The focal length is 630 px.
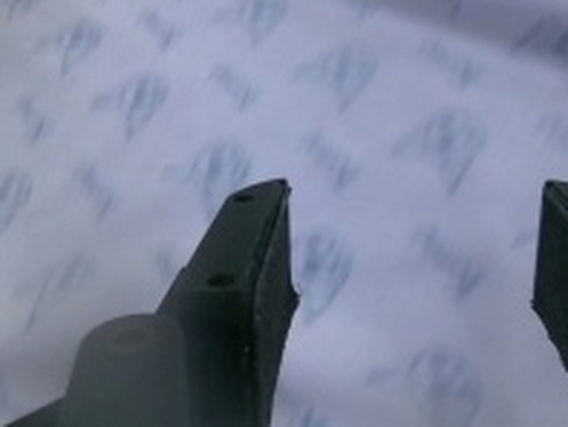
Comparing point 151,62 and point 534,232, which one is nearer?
point 534,232

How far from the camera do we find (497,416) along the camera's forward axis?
162 mm

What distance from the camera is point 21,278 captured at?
22.3cm

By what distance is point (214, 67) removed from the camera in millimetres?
256

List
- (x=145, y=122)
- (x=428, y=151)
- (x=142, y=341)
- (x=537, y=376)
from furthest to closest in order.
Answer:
(x=145, y=122) → (x=428, y=151) → (x=537, y=376) → (x=142, y=341)

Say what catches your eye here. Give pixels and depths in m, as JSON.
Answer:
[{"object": "towel", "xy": [226, 47], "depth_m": 0.261}]

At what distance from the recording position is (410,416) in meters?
0.168

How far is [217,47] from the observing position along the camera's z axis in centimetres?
26.2

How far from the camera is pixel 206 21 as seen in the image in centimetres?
27.3

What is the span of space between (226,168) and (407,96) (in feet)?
0.232

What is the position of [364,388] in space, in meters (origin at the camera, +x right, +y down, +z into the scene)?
(0.023, 0.048, 0.174)

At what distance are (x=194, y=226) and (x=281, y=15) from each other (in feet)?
0.342

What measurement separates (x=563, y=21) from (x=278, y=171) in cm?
12.5

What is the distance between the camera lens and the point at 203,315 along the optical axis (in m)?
0.073

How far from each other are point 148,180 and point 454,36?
128 millimetres

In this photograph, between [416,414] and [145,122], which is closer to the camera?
[416,414]

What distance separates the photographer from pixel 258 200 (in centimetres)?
9.8

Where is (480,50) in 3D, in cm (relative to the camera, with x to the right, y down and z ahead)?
(7.5, -6.2, 23.0)
